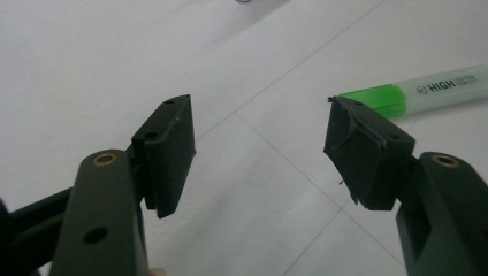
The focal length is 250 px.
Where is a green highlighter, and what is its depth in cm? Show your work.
Position in the image: (414, 91)
Edges: (413, 79), (419, 111)
Apparent span = sqrt((419 - 413)**2 + (111 - 79)**2) = 33 px
Actual span ~ 2.3 cm
Depth = focal length * actual span / apparent span = 250 * 2.3 / 33 = 17.4 cm
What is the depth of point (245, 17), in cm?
22.6
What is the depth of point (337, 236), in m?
0.133
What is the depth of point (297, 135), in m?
0.165
